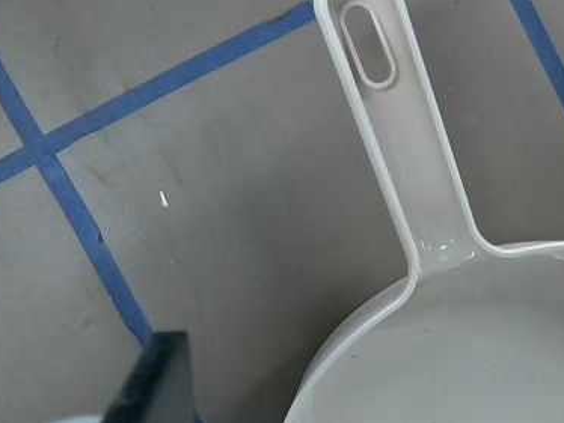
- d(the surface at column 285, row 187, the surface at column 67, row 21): 129 mm
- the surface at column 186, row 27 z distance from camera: 338 mm
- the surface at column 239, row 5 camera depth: 336 mm
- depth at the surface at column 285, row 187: 342 mm
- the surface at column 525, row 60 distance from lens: 336 mm
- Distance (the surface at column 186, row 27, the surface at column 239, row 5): 27 mm
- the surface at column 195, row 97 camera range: 340 mm
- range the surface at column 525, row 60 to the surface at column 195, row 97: 163 mm
